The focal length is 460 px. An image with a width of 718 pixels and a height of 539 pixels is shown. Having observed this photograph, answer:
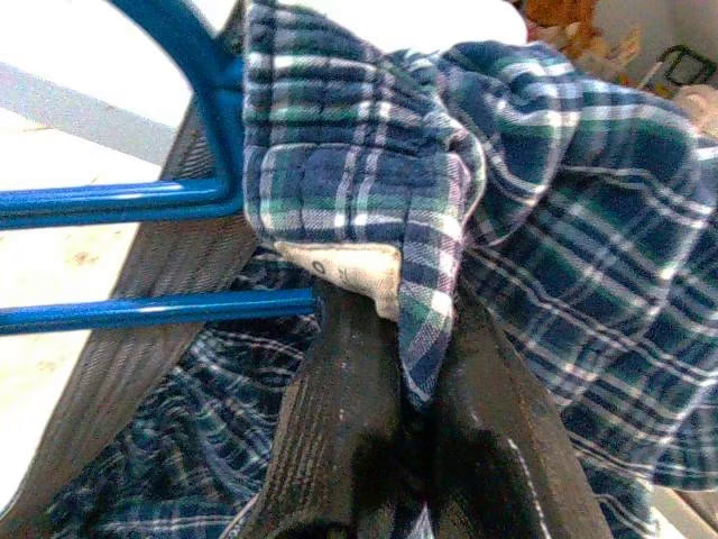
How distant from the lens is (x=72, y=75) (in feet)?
0.948

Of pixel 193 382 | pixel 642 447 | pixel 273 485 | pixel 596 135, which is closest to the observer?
pixel 273 485

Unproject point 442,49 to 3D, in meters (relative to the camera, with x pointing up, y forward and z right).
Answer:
(0.038, 0.080, 0.015)

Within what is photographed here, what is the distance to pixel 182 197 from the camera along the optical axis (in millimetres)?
101

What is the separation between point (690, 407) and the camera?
10.1 centimetres

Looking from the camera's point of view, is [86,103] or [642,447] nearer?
[642,447]

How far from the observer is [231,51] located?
3.06 inches

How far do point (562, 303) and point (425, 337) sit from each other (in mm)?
52

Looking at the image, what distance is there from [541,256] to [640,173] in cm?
2.4

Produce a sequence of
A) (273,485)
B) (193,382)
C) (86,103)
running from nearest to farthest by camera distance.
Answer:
(273,485), (193,382), (86,103)

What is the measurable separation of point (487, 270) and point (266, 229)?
0.054m

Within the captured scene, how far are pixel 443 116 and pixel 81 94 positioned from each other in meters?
0.290

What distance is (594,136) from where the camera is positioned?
0.270ft

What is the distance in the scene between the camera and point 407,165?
0.228ft

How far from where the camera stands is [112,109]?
11.14 inches

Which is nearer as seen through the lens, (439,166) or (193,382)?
(439,166)

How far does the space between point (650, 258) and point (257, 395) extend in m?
0.109

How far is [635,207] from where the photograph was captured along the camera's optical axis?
87 millimetres

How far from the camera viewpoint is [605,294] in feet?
0.306

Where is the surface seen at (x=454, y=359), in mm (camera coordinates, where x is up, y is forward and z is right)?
(-13, 62, 13)

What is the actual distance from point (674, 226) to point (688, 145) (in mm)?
15

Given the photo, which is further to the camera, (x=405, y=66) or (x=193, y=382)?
(x=193, y=382)

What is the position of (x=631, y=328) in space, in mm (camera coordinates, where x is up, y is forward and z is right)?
(-13, 95, 58)
